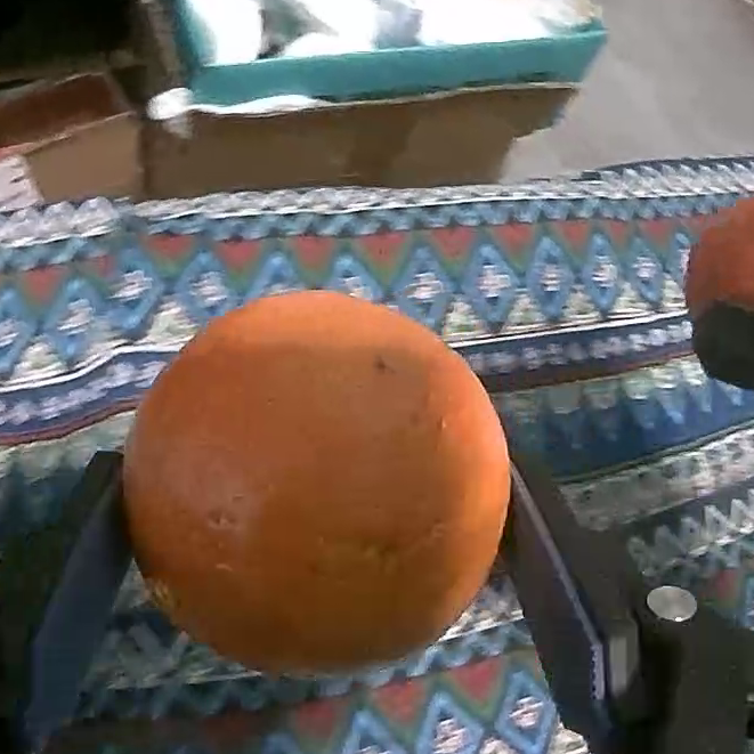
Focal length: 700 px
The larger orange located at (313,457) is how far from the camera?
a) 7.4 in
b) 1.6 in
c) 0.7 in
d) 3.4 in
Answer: d
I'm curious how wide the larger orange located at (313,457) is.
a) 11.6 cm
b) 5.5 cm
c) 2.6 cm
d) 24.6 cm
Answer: b
